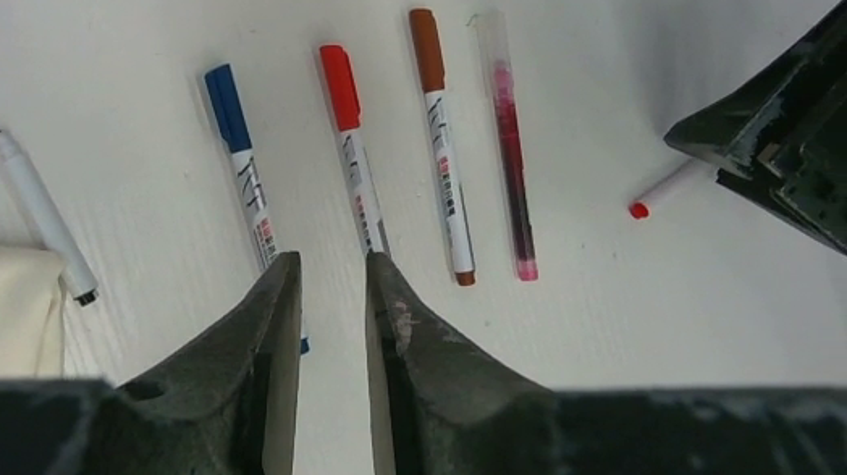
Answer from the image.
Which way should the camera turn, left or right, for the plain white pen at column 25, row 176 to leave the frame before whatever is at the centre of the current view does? Right
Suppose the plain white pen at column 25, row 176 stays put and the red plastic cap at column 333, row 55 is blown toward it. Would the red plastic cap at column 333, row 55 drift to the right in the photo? No
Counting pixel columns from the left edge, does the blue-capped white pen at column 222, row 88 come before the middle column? Yes
